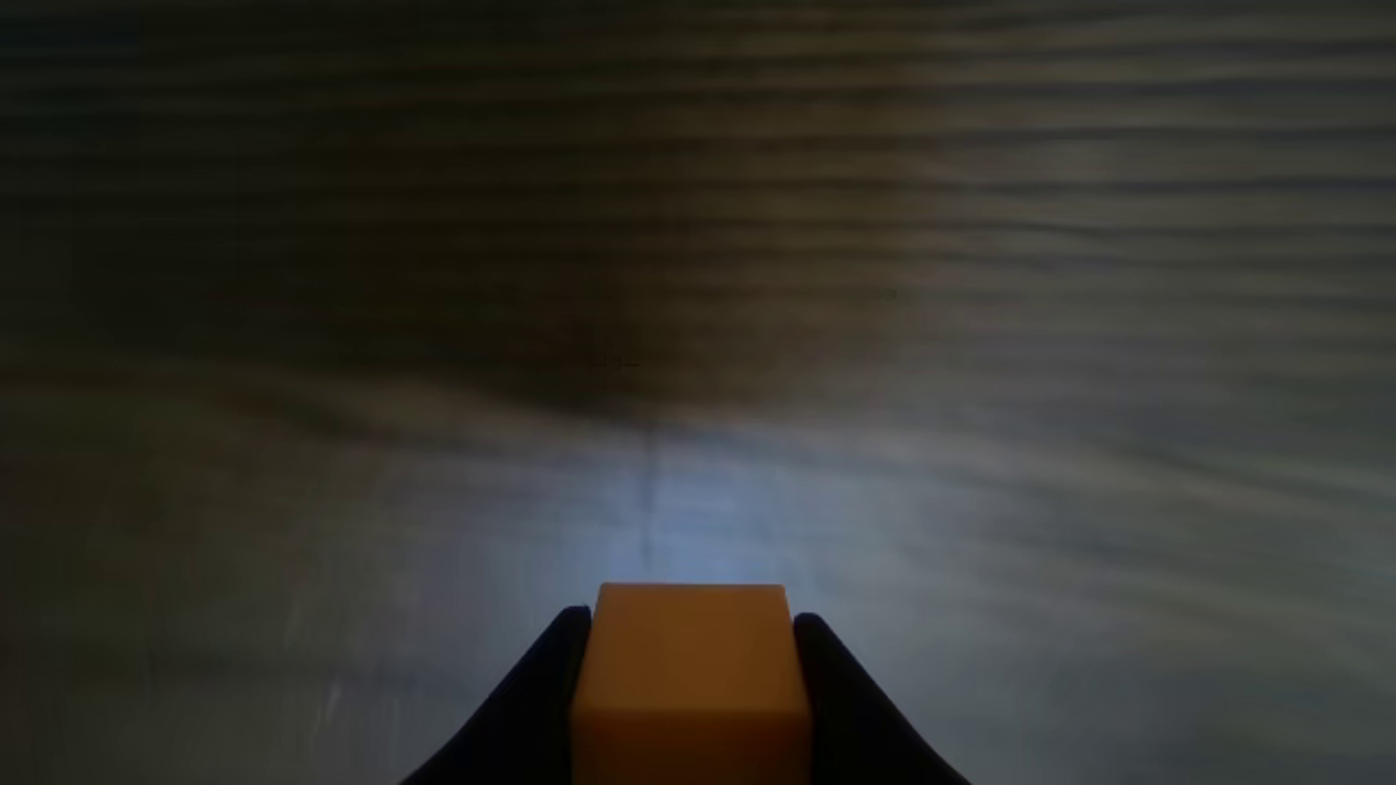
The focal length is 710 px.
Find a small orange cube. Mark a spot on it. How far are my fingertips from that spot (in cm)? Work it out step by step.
Where the fingertips would meet: at (684, 655), depth ~ 9.6 cm
Small orange cube: at (690, 705), depth ~ 7.1 cm
Ahead = object depth - fingertip depth = 7.1 - 9.6 = -2.5 cm
Right of the fingertips ~ 0.1 cm
Down from the fingertips ~ -0.4 cm
Straight-line distance = sqrt(ahead**2 + right**2 + down**2) = sqrt((-2.5)**2 + 0.1**2 + (-0.4)**2) = 2.5 cm
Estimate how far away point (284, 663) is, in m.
0.17
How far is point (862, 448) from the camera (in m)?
0.16
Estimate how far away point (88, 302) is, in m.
0.15
